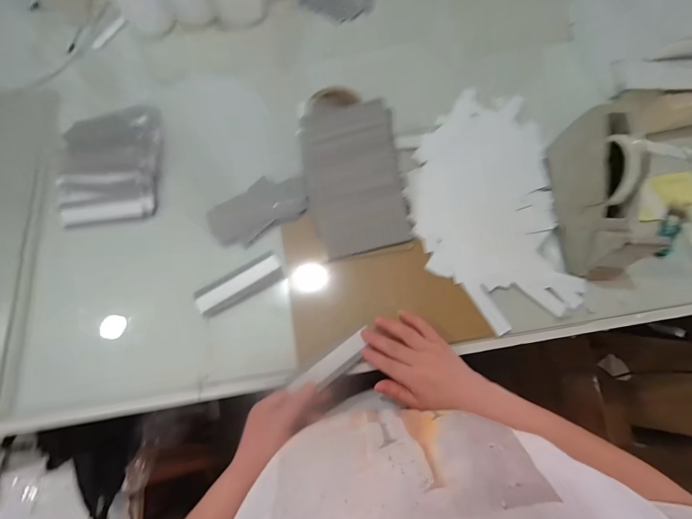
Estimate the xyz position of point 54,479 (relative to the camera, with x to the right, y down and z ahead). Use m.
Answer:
(-0.533, 0.402, 0.587)

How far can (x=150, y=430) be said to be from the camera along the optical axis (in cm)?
65.6

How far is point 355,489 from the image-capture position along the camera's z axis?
0.253 m

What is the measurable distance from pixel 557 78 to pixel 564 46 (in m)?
0.055

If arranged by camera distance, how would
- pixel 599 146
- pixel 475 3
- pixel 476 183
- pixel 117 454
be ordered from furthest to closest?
pixel 475 3, pixel 117 454, pixel 476 183, pixel 599 146

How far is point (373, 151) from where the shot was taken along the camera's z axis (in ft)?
1.410

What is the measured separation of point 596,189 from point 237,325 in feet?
1.674

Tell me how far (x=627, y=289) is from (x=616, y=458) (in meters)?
0.234

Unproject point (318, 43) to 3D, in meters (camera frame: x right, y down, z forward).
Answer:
(-0.052, -0.417, 0.622)

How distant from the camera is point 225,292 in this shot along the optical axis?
0.459 meters

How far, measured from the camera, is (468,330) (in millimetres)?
445

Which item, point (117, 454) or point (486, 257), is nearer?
point (486, 257)

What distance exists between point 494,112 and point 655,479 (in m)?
0.503

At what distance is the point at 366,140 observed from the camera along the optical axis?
42.4 centimetres

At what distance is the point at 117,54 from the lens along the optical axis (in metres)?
0.656

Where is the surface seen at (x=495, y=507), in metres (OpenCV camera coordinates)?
(0.106, 0.175, 0.228)

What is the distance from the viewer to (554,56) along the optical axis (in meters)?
0.651

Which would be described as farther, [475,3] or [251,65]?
[475,3]

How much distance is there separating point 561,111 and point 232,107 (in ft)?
2.208

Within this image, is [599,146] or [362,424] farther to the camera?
[599,146]

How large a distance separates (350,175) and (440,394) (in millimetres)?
295

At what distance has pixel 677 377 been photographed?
0.812m

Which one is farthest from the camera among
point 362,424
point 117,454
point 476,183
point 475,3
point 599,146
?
point 475,3
